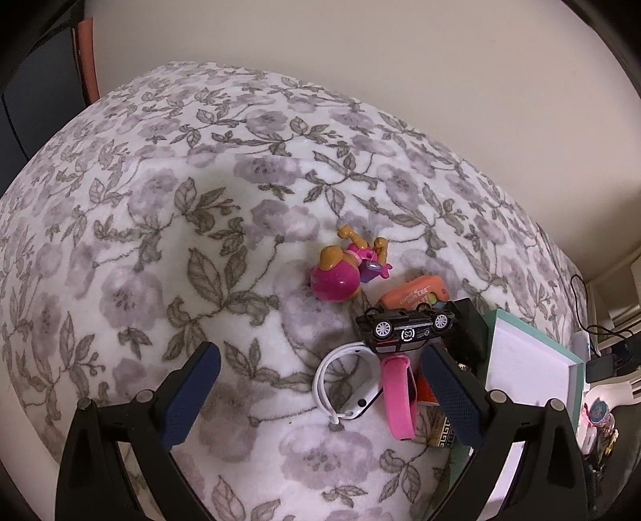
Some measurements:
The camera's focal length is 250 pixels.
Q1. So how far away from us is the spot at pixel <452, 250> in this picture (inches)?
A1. 9.9 inches

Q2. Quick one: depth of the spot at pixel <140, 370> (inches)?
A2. 5.6 inches

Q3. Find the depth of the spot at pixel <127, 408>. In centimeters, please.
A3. 5.3 centimeters

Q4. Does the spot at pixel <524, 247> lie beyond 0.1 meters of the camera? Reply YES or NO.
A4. YES

